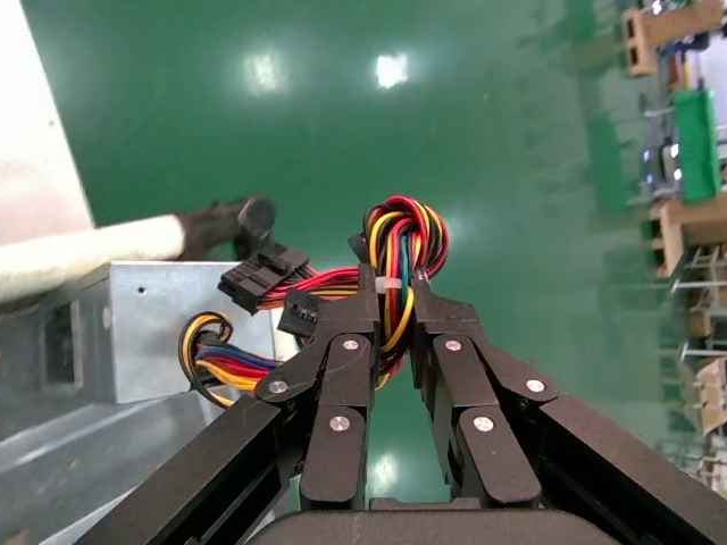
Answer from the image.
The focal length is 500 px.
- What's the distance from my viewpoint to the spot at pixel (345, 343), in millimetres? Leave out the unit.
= 114
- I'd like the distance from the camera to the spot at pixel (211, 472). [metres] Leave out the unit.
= 0.078
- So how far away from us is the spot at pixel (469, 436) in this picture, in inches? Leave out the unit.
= 3.3
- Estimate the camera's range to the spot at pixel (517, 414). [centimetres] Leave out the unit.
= 10.1
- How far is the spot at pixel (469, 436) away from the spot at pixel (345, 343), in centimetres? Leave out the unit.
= 3.9
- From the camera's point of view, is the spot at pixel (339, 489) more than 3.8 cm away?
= yes
